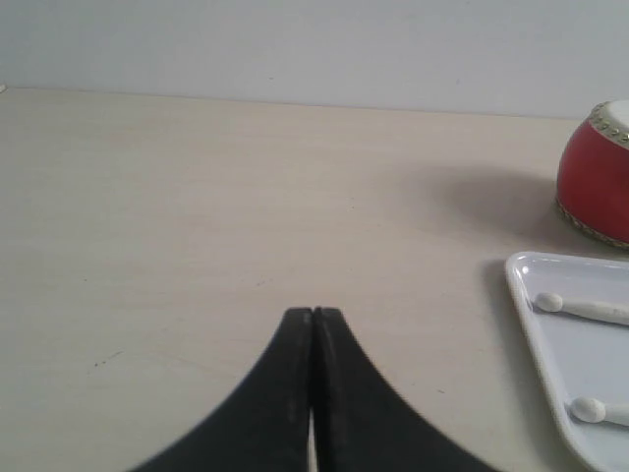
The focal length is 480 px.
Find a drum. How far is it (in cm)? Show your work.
Position in the image: (595, 177)
Opposite edges: (592, 110), (592, 233)
Apparent size = 233 - 110 = 123 px
Actual size ≈ 11.4 cm
Depth = focal length × actual size / apparent size = 480 × 11.4 / 123 = 44.5 cm
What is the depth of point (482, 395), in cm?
31.1
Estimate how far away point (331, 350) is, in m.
0.093
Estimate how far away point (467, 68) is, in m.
0.646
